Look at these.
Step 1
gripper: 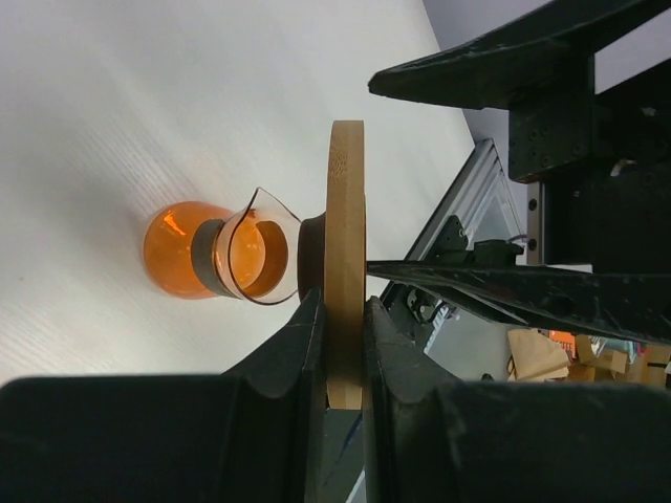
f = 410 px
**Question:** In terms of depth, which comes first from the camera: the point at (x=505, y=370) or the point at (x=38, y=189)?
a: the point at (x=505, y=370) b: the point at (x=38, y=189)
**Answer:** b

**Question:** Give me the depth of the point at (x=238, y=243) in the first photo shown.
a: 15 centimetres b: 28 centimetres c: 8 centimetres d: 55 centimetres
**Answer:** b

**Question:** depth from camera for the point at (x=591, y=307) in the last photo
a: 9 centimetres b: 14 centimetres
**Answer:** b

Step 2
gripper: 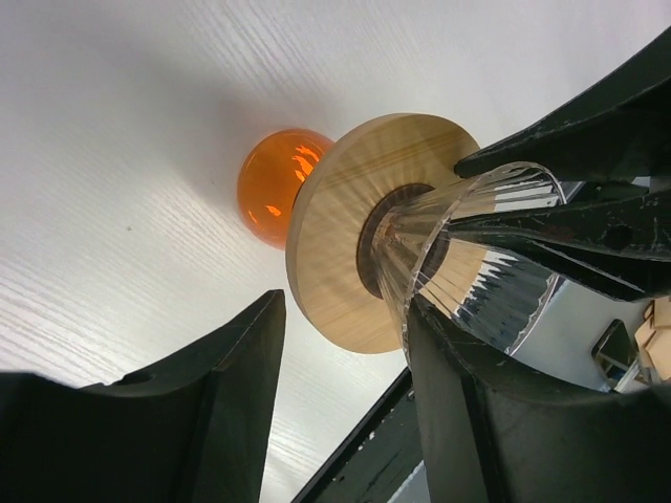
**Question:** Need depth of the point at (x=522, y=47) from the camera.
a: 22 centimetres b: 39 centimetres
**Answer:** b

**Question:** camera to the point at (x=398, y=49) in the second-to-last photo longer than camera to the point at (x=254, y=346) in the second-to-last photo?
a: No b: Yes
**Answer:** b

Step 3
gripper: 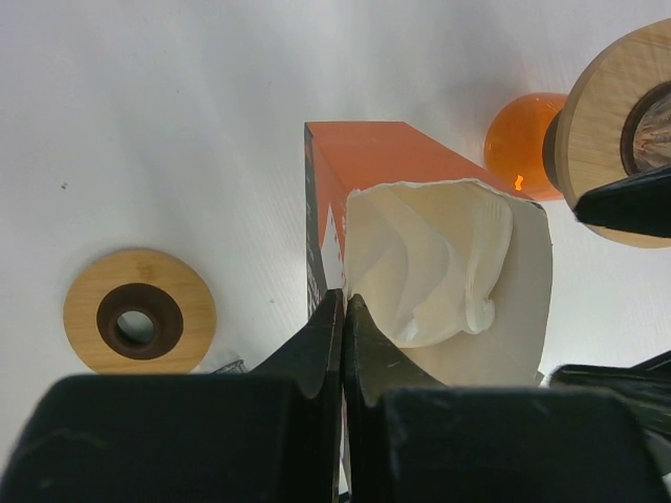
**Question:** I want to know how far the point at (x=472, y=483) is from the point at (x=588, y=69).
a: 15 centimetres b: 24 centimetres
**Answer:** b

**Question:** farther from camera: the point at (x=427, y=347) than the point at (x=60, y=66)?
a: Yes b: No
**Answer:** b

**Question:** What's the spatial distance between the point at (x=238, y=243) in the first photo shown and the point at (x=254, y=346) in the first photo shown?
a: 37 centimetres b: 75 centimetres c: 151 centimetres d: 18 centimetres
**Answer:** d

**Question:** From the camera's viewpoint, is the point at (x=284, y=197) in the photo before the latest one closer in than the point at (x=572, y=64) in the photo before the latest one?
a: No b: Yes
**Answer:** b

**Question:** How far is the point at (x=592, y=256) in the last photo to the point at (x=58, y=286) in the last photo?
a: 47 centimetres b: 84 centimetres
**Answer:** a

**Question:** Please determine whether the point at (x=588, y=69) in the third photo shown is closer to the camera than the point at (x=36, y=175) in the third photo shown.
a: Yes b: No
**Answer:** a

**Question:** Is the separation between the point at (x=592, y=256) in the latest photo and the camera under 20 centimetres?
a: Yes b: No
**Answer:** b

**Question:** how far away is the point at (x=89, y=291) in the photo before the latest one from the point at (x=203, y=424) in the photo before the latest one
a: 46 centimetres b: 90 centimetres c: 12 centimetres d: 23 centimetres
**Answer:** d

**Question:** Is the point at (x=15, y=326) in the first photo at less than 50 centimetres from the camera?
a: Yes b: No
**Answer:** a

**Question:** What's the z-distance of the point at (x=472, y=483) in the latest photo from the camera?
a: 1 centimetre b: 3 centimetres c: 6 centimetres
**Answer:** b

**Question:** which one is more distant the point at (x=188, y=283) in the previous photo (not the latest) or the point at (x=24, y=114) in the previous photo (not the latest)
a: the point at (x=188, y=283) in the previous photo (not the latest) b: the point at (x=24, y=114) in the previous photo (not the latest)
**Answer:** a

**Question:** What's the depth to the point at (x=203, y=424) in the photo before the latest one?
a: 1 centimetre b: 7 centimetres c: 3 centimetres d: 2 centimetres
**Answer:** b

